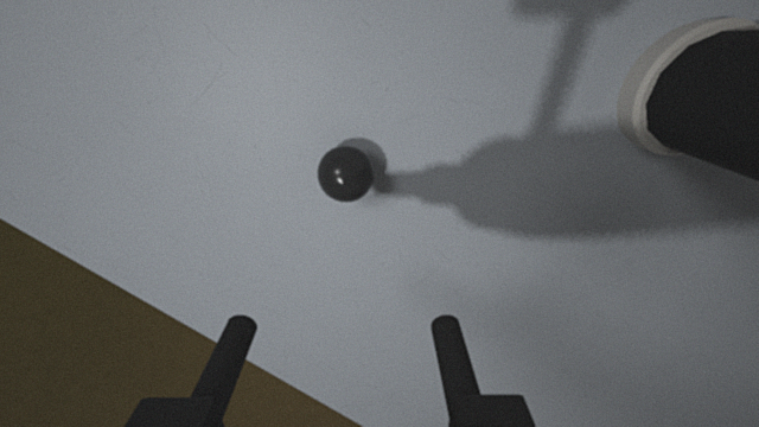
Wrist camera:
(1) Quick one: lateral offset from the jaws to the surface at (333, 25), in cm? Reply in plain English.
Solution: Measured sideways from the fingers, the position of the surface at (333, 25) is 1.2 cm to the left.
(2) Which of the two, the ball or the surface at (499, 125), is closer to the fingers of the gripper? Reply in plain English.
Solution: Of the ball and the surface at (499, 125), the fingers are closer to the ball.
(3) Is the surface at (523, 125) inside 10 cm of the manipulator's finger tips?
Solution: No.
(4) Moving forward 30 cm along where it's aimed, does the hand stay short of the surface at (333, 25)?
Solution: No.
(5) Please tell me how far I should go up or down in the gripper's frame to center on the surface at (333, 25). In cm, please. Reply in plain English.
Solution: On the wrist cam picture, the surface at (333, 25) is away from where the fingers aim, vertically, by 11.3 cm up.
